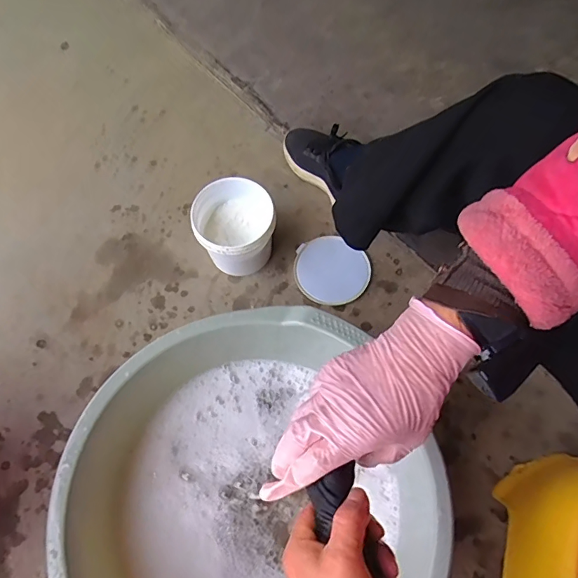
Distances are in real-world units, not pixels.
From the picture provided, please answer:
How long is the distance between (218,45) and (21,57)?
0.45 m

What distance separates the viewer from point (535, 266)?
0.29m

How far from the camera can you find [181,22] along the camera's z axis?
107.2 cm

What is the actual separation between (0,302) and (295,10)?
2.967 ft

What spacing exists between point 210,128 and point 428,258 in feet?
1.67

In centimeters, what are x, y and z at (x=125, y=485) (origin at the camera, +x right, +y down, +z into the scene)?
(-20.7, 24.8, 57.5)

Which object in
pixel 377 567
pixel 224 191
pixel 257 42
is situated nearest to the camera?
pixel 377 567

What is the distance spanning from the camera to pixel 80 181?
2.913ft

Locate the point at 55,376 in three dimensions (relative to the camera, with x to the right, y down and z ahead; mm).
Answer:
(-370, 138, 721)

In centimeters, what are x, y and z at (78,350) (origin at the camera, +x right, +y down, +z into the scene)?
(-34.3, 10.0, 74.1)

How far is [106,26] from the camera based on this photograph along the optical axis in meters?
1.07

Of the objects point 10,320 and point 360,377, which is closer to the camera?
point 360,377

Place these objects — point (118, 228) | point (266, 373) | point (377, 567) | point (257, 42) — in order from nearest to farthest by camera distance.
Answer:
point (377, 567) < point (266, 373) < point (118, 228) < point (257, 42)

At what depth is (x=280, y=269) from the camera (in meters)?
0.80

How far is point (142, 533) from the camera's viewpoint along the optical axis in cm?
54.6

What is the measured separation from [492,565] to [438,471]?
23.7 cm

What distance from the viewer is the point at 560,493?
0.52m

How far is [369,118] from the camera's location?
0.93m

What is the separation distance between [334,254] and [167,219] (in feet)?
1.03

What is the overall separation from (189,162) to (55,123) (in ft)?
1.03

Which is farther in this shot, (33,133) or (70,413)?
(33,133)

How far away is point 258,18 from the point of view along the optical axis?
3.524ft

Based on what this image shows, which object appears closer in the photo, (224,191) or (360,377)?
(360,377)
